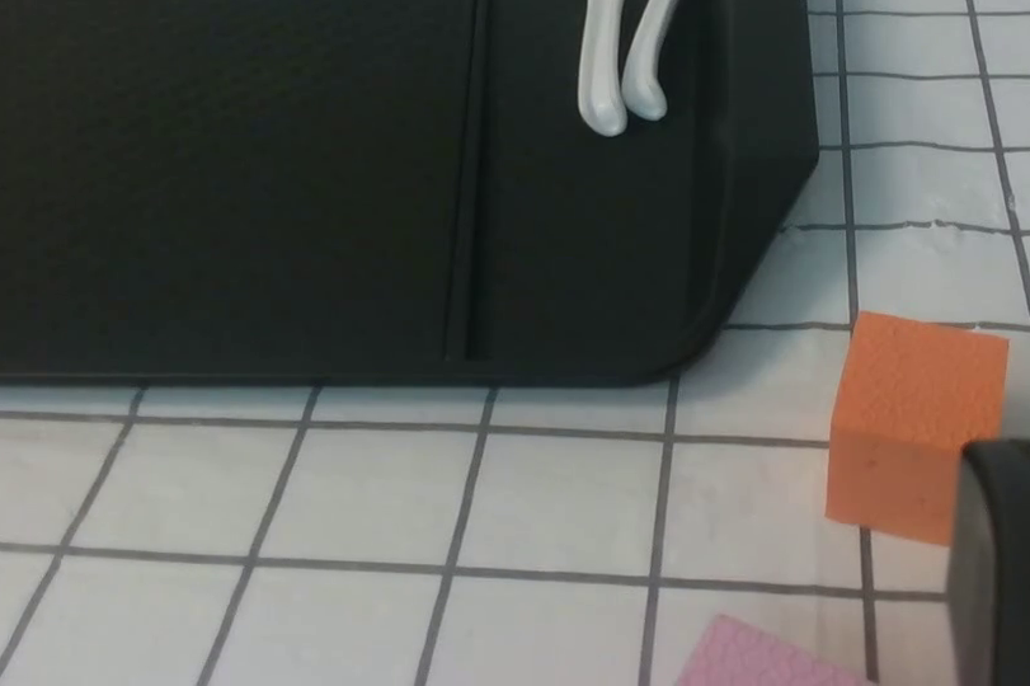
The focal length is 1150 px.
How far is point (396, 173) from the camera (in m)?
0.351
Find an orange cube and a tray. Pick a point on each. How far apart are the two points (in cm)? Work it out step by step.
Orange cube: at (923, 376), depth ≈ 23.8 cm
Tray: at (201, 156), depth ≈ 36.4 cm
Gap in the image plane ≈ 20.2 cm
Depth gap = 36.4 − 23.8 = 12.6 cm
Distance = √(gap in the image plane² + depth gap²) = √(20.2² + 12.6²) = 23.8 cm
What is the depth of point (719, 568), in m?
0.249
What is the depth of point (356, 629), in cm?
24.5
